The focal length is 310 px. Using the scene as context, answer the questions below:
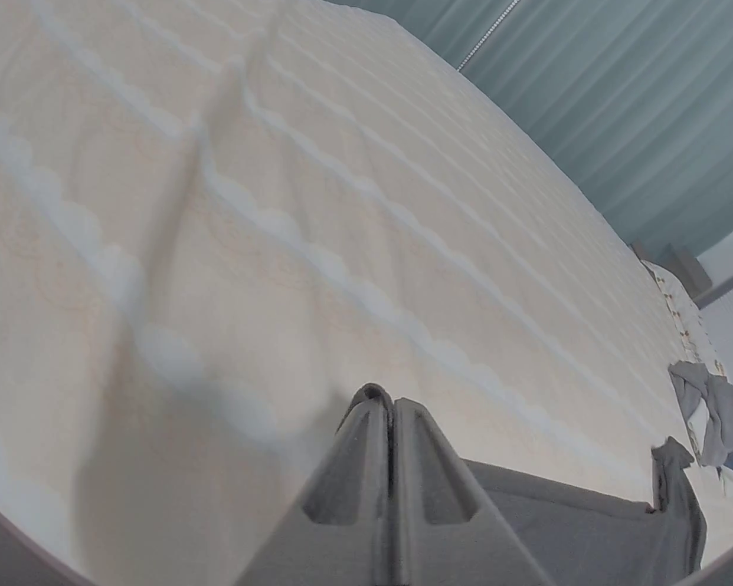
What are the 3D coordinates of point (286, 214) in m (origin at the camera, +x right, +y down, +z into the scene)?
(-0.042, -0.040, 0.154)

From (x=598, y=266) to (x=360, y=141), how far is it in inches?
20.00

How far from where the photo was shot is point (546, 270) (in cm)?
30.8

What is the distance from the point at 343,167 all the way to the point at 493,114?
72.1cm

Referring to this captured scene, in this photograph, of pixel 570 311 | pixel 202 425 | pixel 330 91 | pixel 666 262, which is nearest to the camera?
pixel 202 425

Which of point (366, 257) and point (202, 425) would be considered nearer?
point (202, 425)

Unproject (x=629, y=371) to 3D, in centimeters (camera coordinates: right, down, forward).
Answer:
(34.1, 11.5, 31.9)

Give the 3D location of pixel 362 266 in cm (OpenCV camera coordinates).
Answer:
(-0.2, -1.4, 16.5)

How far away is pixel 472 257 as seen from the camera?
0.761 feet

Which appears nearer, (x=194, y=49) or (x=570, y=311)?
(x=194, y=49)

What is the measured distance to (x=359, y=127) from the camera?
24.4cm

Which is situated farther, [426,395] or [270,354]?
[426,395]

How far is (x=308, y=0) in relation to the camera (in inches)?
16.37

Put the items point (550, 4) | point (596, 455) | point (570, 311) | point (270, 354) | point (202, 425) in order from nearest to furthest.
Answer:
point (202, 425) → point (270, 354) → point (596, 455) → point (570, 311) → point (550, 4)

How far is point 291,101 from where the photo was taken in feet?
0.69

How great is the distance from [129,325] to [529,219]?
415 millimetres

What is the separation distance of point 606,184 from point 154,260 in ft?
5.60

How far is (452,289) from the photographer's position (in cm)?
19.7

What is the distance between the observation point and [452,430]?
0.469ft

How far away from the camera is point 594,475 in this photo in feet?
0.60

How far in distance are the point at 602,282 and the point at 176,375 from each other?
58.2 cm

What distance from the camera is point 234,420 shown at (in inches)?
3.87

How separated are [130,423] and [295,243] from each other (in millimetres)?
103
